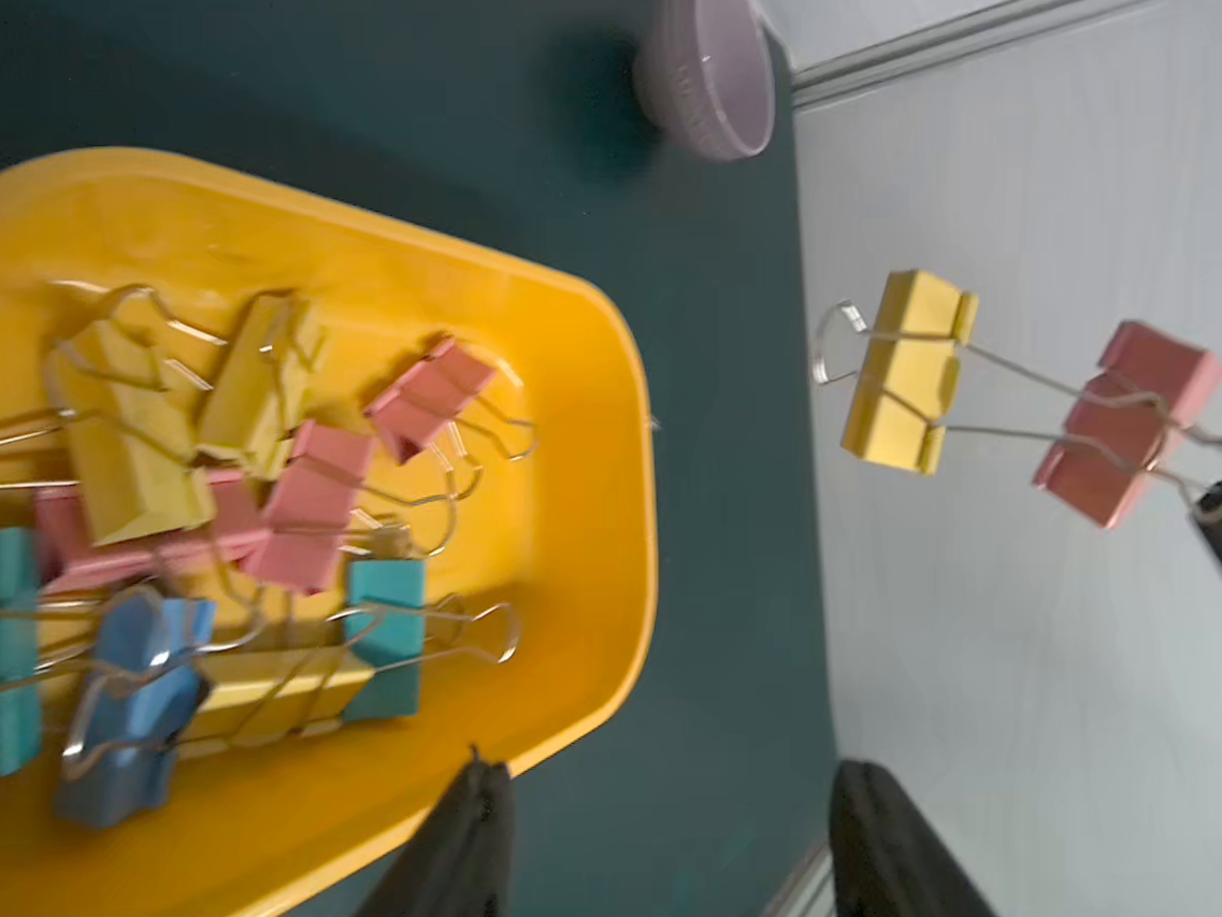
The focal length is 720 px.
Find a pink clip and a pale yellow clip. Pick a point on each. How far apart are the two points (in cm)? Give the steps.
Pink clip: pixel (1149, 364), depth ≈ 19.2 cm
Pale yellow clip: pixel (145, 493), depth ≈ 17.9 cm
Difference in the image plane ≈ 25.8 cm
Depth difference = 19.2 - 17.9 = 1.3 cm
Total distance = √(difference in the image plane² + depth difference²) = √(25.8² + 1.3²) = 25.8 cm
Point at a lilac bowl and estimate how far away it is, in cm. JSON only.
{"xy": [690, 96], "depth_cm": 43.0}
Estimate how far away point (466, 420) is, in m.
0.313
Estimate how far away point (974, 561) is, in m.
0.693
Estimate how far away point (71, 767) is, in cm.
17.6
